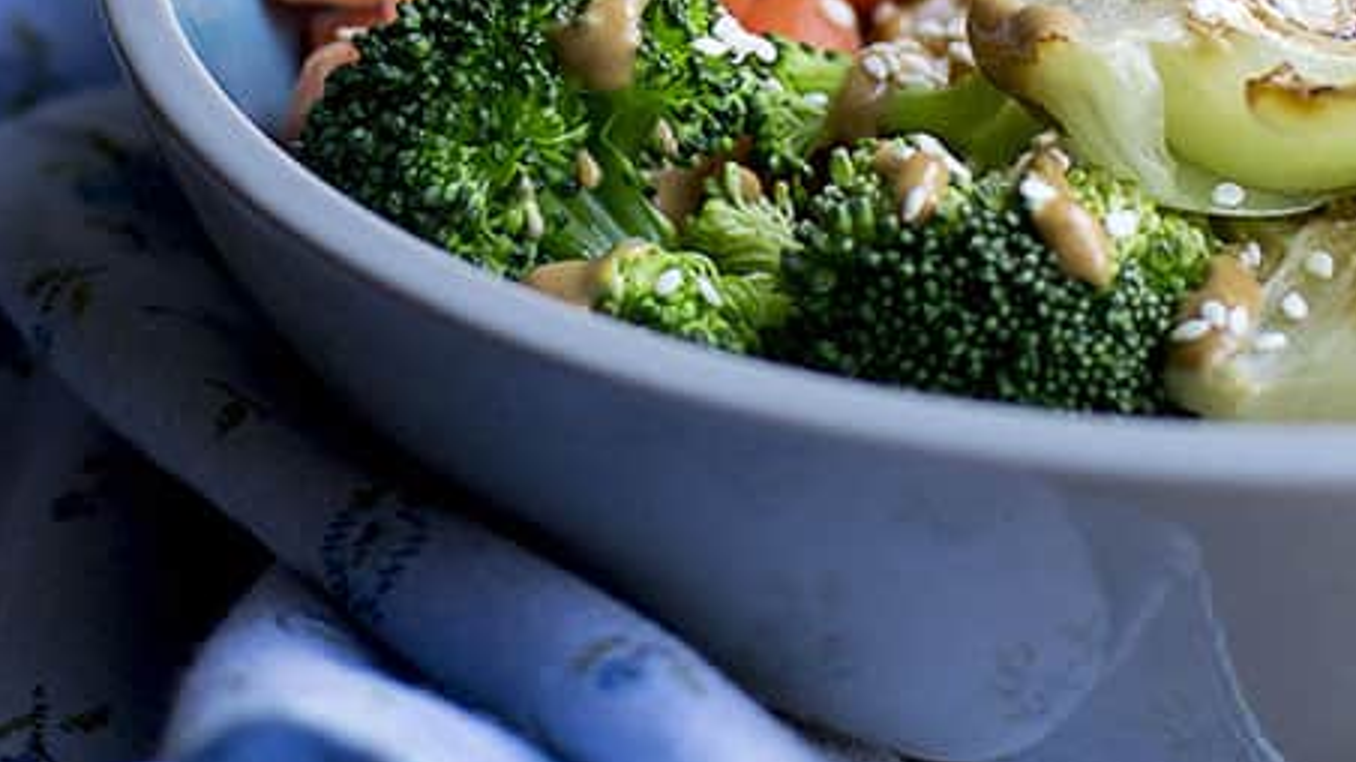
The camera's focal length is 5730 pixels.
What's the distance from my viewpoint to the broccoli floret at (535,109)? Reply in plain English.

Looking through the camera, the broccoli floret at (535,109) is about 49.7 cm away.

